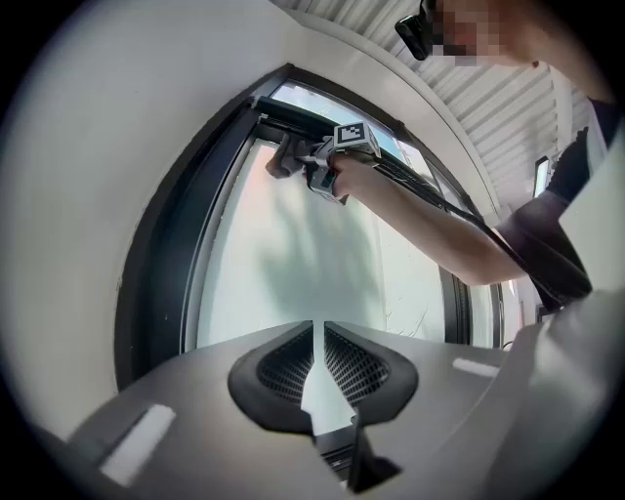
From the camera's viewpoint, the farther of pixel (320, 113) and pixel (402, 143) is pixel (402, 143).
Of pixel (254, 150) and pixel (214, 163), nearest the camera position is pixel (214, 163).
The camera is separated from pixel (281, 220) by 12.4in.
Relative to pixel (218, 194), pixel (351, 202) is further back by 9.2in.
